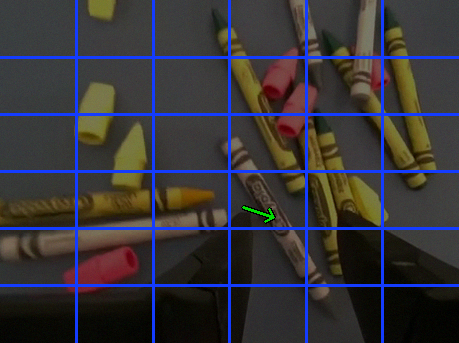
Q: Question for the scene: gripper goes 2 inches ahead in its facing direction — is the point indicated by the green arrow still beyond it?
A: No
